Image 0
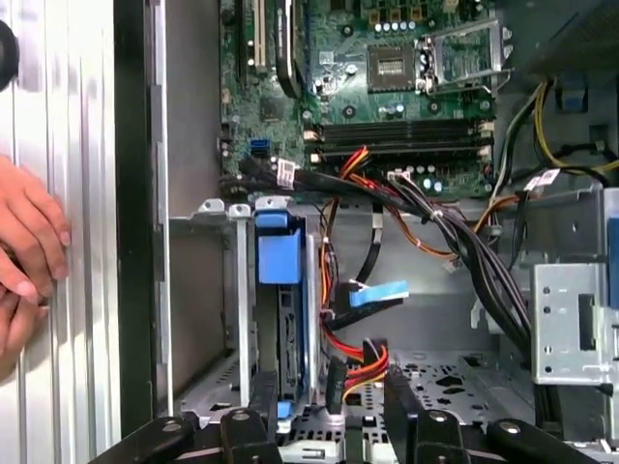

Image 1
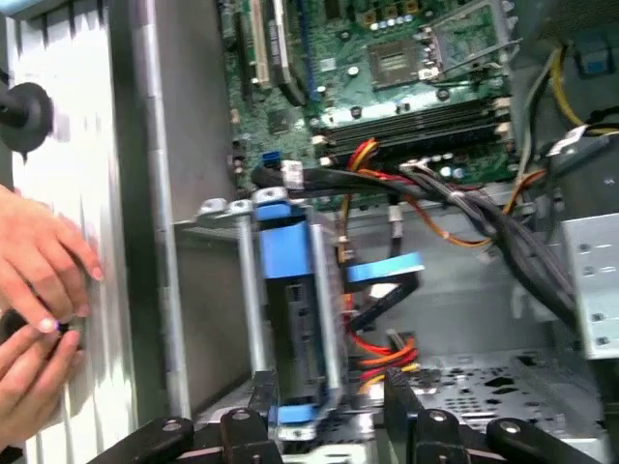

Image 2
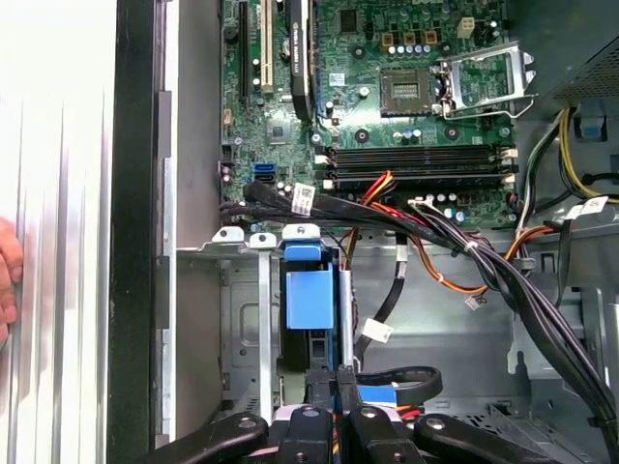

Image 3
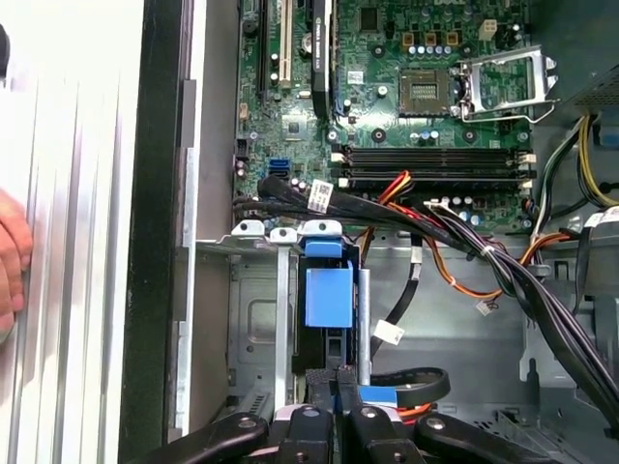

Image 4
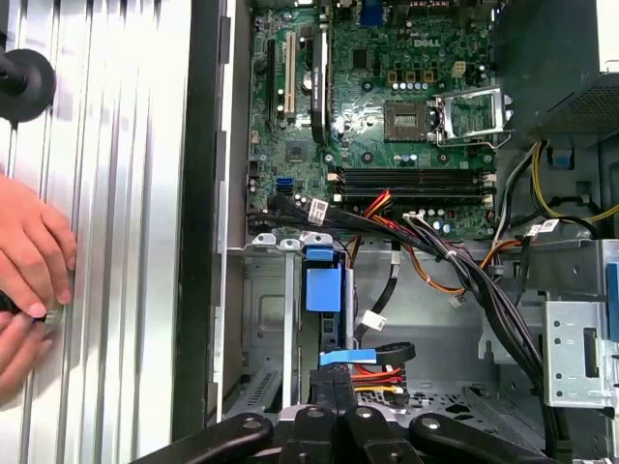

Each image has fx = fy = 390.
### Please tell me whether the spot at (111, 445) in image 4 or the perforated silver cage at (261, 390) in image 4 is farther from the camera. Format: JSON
{"value": "spot at (111, 445) in image 4"}

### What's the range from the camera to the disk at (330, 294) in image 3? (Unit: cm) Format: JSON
{"value_cm": 17.1}

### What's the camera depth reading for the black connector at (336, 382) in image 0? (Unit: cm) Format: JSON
{"value_cm": 18.5}

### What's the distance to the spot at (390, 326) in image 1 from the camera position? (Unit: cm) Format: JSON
{"value_cm": 33.7}

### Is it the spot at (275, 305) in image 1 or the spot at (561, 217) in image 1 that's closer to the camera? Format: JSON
{"value": "spot at (275, 305) in image 1"}

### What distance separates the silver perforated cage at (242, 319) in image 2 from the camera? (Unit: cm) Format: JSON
{"value_cm": 32.4}

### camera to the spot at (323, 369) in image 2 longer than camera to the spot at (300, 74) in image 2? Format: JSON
{"value": false}

